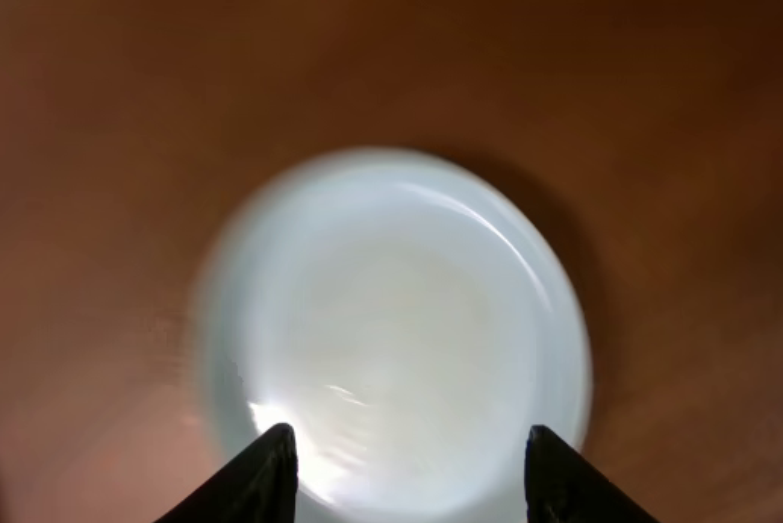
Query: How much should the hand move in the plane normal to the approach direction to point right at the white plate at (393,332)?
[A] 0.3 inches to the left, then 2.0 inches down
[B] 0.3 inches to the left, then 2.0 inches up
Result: [A] 0.3 inches to the left, then 2.0 inches down
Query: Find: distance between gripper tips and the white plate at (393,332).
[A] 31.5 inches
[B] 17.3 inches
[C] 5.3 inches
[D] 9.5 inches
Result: [C] 5.3 inches
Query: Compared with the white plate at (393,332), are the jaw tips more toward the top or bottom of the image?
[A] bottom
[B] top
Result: [A] bottom
